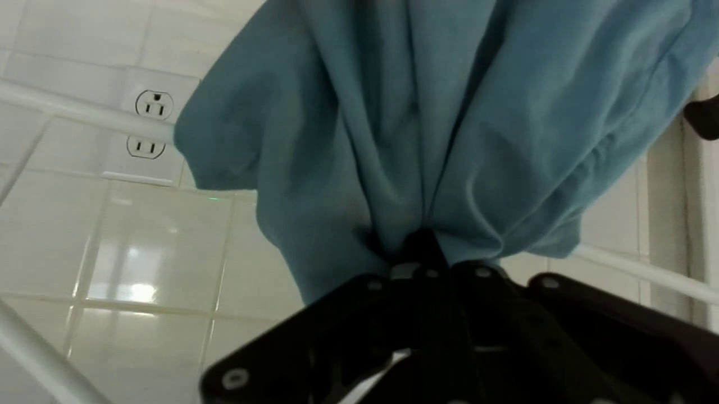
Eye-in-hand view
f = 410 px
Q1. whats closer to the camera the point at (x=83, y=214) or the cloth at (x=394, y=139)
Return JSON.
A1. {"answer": "cloth at (x=394, y=139)"}

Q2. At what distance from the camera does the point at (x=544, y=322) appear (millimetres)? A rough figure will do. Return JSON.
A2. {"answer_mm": 96}

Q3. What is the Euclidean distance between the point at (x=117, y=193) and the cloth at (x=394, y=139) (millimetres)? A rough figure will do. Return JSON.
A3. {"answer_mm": 340}

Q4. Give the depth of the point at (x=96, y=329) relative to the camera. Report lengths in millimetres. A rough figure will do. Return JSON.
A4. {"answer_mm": 362}

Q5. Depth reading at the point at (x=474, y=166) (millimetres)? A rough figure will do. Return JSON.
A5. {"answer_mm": 139}

